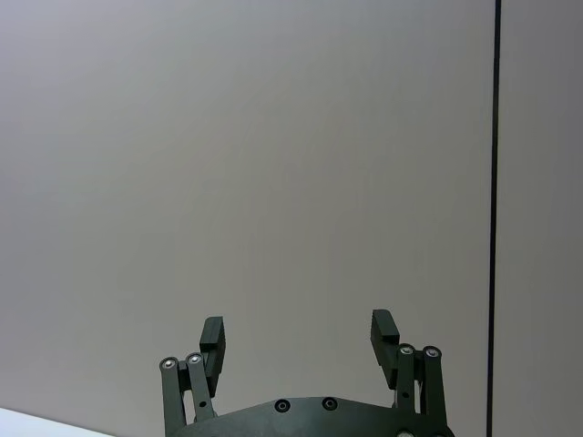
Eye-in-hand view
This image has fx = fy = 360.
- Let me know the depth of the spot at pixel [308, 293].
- 0.351 m
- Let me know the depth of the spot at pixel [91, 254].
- 0.425 m
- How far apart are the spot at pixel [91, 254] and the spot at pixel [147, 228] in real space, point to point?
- 0.086 m
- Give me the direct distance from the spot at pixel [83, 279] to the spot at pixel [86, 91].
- 0.223 m
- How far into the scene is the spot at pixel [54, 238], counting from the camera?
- 0.440 m
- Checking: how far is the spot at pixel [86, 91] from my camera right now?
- 0.411 m
